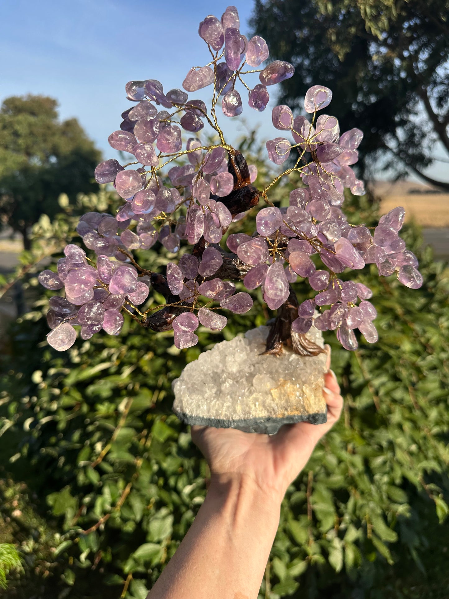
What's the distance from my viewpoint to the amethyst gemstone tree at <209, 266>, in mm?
310 millimeters
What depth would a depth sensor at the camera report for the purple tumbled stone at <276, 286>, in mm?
284 millimeters
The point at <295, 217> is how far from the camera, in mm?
288 millimeters
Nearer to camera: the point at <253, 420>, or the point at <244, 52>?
the point at <244, 52>
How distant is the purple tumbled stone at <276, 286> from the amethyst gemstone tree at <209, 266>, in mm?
51 millimeters
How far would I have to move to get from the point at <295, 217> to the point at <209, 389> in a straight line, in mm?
188 millimeters
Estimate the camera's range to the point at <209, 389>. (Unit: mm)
409 millimeters
